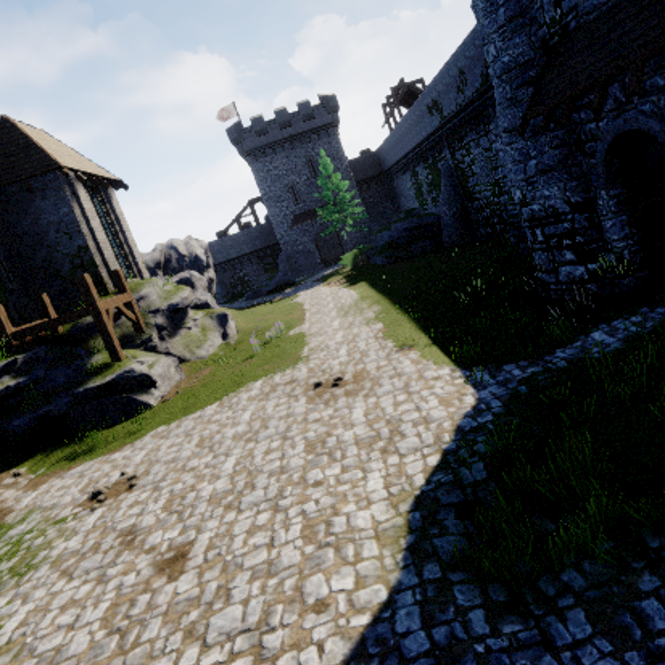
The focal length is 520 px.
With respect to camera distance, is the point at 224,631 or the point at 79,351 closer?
the point at 224,631

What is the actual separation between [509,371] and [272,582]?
6.39 metres

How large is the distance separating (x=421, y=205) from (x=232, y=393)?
35.0 m

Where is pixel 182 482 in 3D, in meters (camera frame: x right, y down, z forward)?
(-2.93, 2.94, 11.11)

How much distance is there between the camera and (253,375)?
17.7m

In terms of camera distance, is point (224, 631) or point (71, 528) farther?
point (71, 528)

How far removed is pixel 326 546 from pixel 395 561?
1023 millimetres

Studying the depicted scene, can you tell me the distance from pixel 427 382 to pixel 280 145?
47463 millimetres

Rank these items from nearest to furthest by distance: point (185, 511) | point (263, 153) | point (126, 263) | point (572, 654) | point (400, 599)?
point (572, 654) < point (400, 599) < point (185, 511) < point (126, 263) < point (263, 153)

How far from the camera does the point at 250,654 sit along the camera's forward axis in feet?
19.1

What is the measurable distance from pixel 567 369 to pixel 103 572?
874 cm

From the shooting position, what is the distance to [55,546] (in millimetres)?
10506

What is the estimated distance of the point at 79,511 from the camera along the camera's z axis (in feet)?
38.7

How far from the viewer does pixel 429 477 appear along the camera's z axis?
7899 mm

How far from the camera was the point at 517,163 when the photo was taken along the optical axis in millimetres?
14097

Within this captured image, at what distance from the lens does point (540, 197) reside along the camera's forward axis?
1364 cm

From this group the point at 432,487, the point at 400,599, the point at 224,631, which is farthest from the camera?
the point at 432,487

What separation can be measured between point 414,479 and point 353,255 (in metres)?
35.7

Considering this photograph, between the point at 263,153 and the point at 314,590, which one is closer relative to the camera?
the point at 314,590

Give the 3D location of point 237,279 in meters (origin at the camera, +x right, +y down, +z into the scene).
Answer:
(-10.50, -6.34, 59.88)

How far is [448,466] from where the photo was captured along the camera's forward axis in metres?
7.97

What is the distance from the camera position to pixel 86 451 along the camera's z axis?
641 inches

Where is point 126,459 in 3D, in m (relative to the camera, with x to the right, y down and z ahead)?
(-5.10, 3.12, 14.04)
